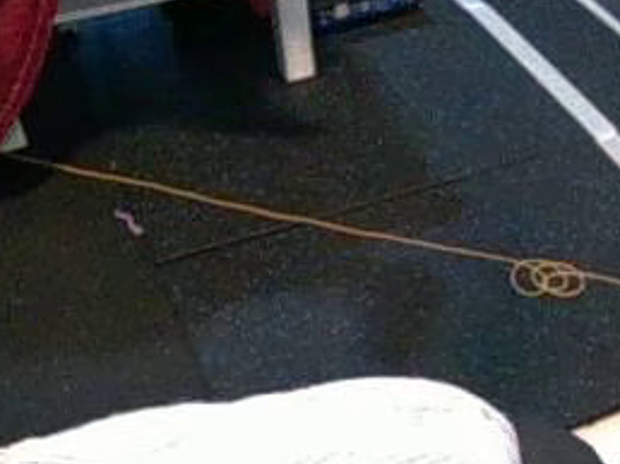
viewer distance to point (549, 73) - 1.52 m
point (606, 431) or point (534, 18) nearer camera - point (606, 431)
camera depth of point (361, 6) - 1.61 m
